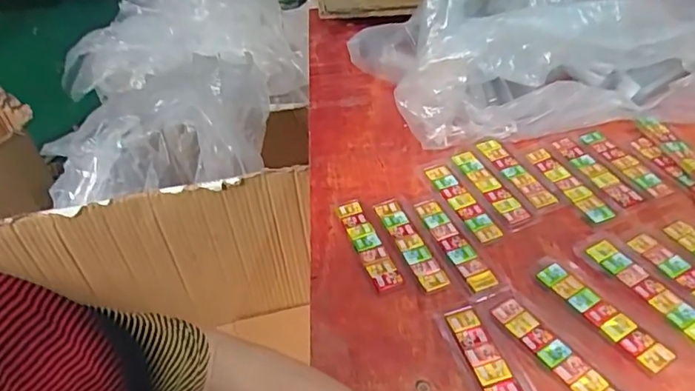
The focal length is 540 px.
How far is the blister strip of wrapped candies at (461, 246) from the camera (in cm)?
52.2
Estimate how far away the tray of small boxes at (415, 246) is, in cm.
52.7
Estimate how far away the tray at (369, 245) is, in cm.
53.4
